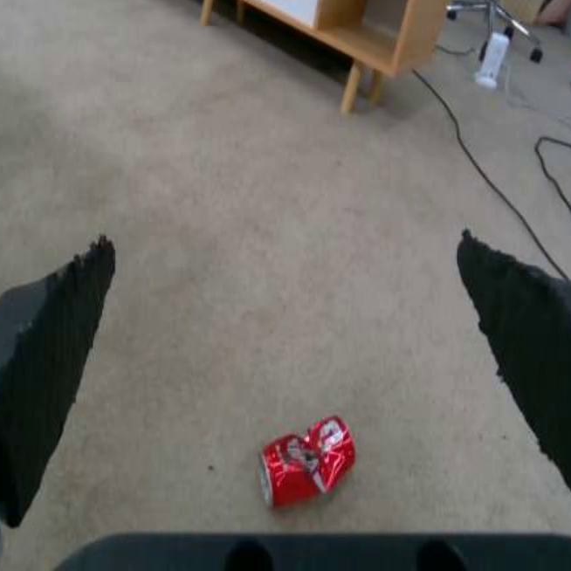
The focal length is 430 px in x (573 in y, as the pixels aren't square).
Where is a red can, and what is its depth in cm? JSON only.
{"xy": [307, 471], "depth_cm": 53.0}
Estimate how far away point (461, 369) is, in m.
0.746
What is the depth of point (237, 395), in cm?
63.7
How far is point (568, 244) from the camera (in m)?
1.080
